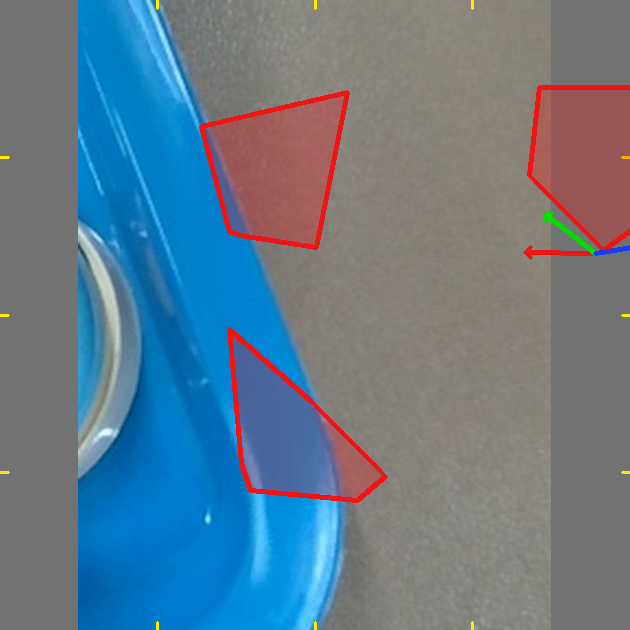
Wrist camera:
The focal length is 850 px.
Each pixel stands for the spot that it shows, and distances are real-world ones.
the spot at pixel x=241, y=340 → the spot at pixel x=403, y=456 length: 0.047 m
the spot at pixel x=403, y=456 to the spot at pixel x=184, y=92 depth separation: 0.023 m
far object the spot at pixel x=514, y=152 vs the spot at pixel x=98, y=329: the spot at pixel x=514, y=152
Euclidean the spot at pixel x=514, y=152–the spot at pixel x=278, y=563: 0.091 m
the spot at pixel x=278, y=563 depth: 0.126 m
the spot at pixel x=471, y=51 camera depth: 0.171 m
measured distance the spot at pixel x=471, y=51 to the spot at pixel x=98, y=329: 0.090 m
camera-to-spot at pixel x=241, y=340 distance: 0.131 m
